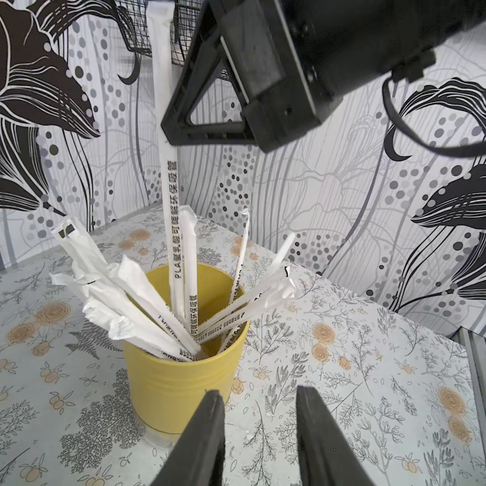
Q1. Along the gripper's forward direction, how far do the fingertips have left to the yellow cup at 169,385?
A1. 8.8 centimeters.

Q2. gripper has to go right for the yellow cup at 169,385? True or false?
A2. false

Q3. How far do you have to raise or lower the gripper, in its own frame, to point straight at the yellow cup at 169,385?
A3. 10.8 centimeters down.

